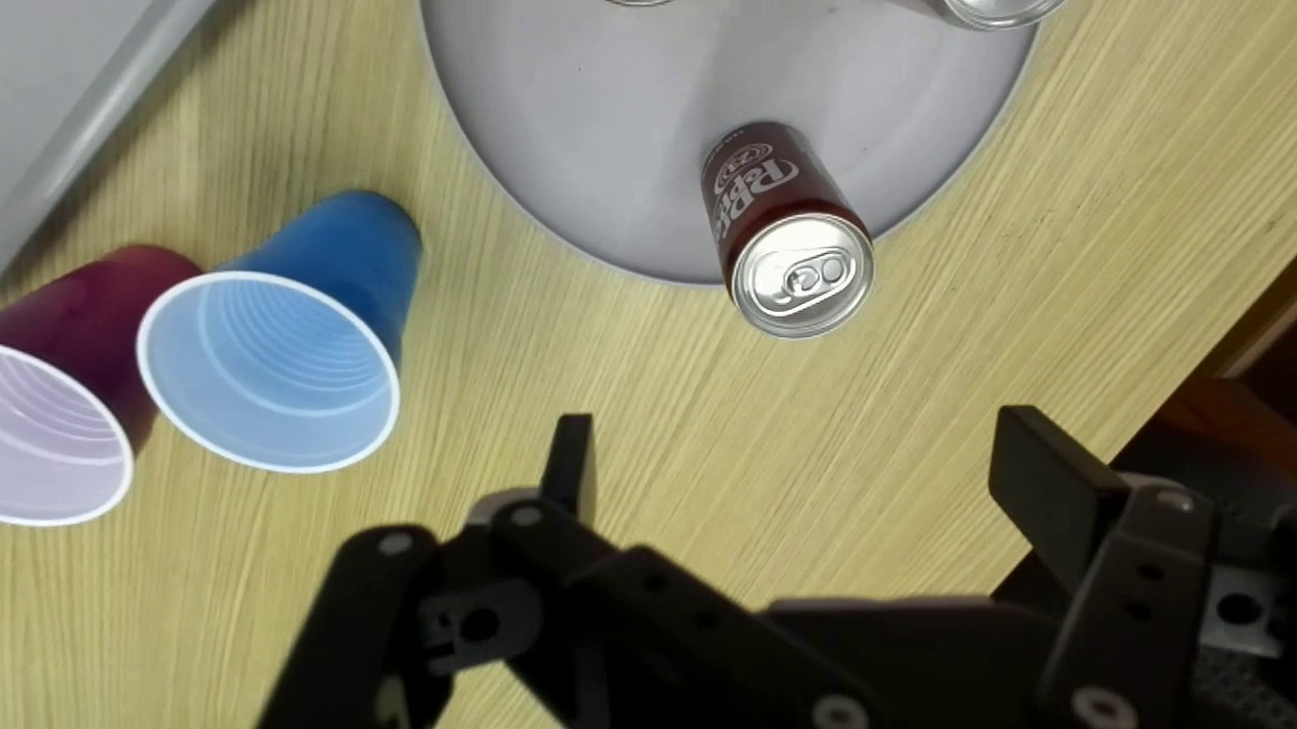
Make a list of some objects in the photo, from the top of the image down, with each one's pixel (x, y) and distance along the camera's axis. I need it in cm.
round gray tray: [599, 118], 34.3 cm
dark red soda can: [796, 260], 27.3 cm
blue plastic cup: [284, 356], 33.5 cm
maroon plastic cup: [76, 407], 34.7 cm

